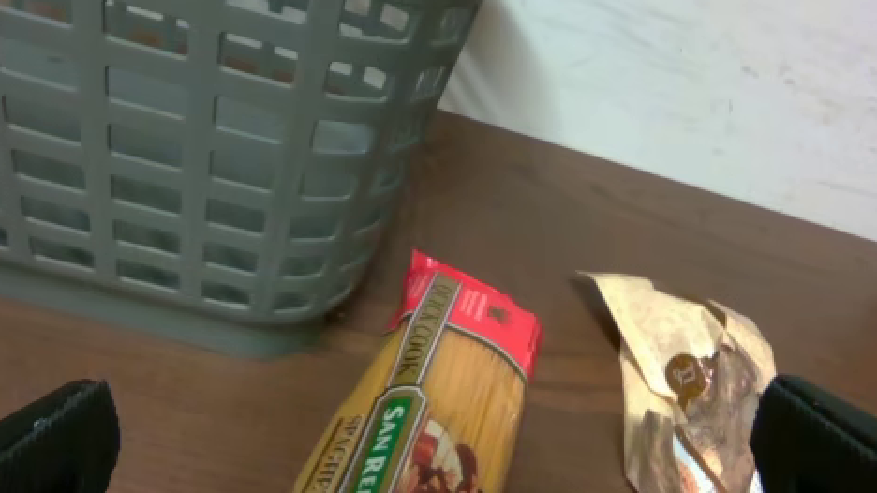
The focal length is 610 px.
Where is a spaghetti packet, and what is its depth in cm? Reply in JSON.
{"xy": [400, 482], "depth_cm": 22.0}
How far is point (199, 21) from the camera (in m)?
0.181
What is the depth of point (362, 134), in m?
0.218
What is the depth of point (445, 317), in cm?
31.3
